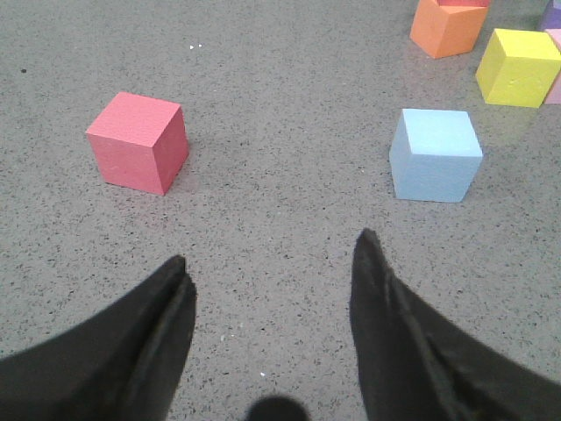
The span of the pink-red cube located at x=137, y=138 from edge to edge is 9.5cm.
